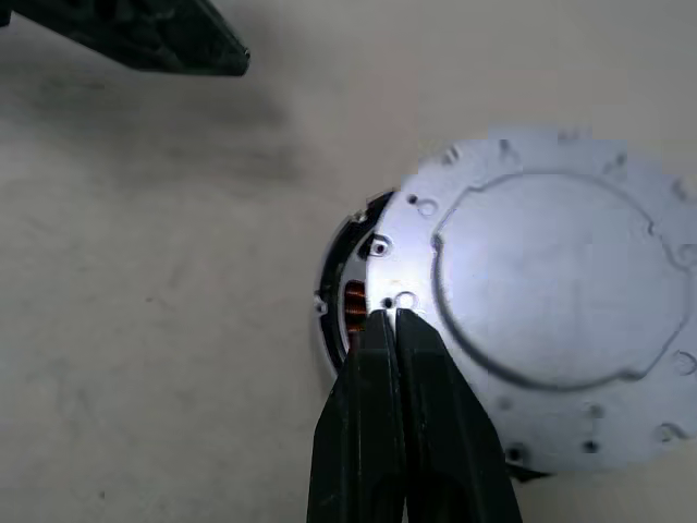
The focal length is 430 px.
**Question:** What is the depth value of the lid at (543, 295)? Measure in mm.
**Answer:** About 97 millimetres.

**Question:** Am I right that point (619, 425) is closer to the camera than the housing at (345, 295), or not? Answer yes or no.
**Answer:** Yes.

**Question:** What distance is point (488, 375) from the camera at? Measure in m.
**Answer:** About 0.093 metres.

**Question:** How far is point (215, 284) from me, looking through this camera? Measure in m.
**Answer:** About 0.152 metres.

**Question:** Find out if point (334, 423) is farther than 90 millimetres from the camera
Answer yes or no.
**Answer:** No.

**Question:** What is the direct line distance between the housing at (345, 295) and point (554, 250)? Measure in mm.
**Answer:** About 54 millimetres.

